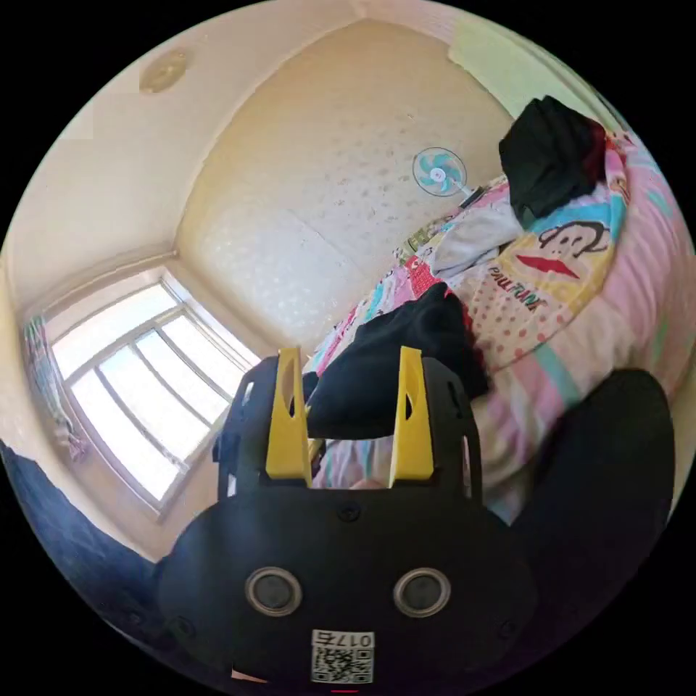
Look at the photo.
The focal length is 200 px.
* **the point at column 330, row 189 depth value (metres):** 1.37
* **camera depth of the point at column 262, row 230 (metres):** 1.66
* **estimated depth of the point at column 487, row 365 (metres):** 0.19
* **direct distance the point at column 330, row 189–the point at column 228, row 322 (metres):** 1.77
